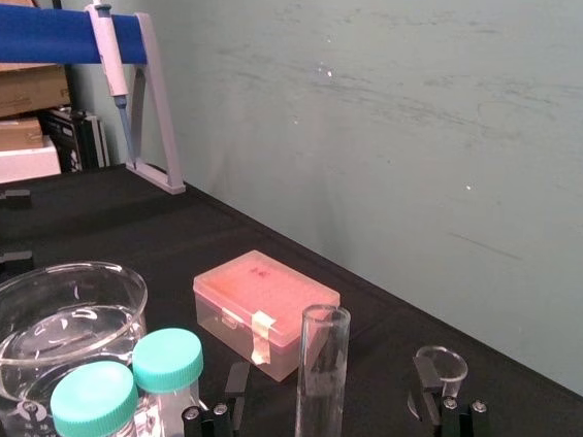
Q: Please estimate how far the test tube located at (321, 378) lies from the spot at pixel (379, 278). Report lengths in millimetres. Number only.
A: 722
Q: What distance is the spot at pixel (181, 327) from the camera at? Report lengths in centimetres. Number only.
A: 40.4
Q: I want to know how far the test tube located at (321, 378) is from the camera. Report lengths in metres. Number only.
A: 0.155
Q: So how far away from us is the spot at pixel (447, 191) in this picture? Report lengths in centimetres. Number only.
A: 68.4
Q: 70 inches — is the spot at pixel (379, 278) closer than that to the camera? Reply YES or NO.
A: YES
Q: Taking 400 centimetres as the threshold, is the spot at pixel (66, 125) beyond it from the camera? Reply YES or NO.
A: NO
